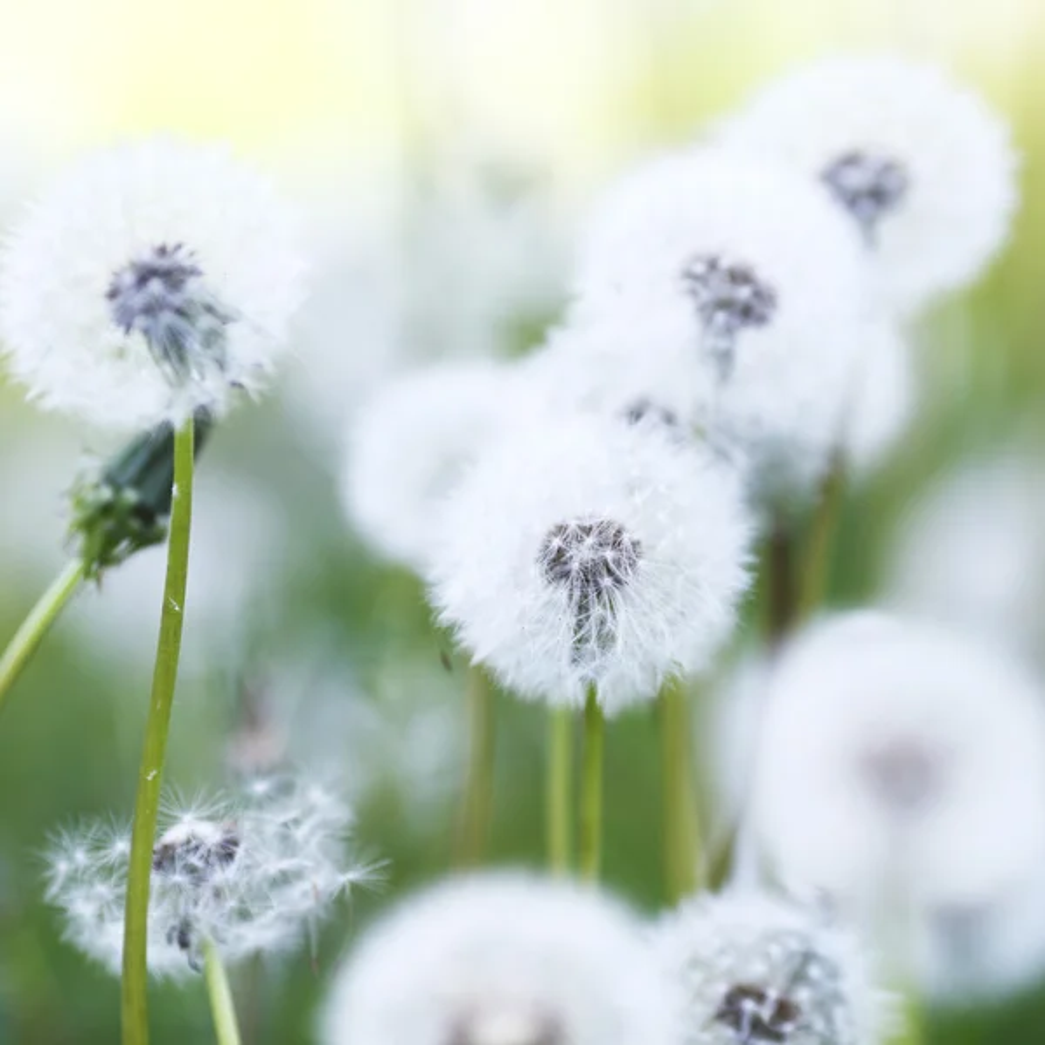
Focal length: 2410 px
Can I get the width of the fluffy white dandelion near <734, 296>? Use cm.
About 4.6 centimetres across.
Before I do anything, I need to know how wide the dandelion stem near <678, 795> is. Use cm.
Something like 0.5 centimetres.
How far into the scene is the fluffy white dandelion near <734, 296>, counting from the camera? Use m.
I'd estimate 0.332 metres.
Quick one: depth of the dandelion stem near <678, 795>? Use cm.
Estimated at 34.6 centimetres.
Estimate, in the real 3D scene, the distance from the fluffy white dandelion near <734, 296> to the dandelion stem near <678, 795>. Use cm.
roughly 7.2 centimetres
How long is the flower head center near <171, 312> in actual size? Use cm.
close to 1.6 centimetres
